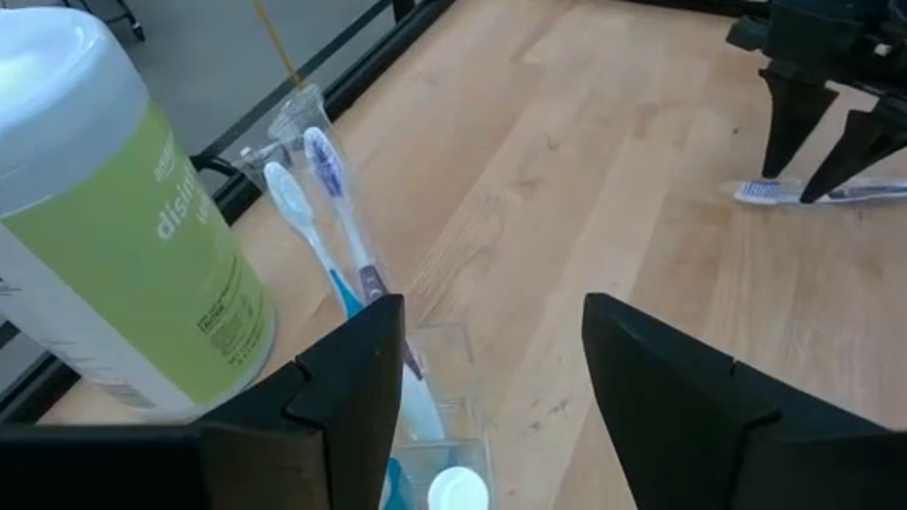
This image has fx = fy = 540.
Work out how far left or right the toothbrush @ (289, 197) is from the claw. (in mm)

Estimate: 75 mm to the left.

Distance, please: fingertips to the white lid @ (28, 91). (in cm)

Something like 18.5 cm.

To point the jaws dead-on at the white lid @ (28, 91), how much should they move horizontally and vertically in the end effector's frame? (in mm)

Move the gripper 156 mm to the left and 34 mm up.

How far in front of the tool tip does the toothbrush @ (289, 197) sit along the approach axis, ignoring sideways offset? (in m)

0.118 m from the fingertips.

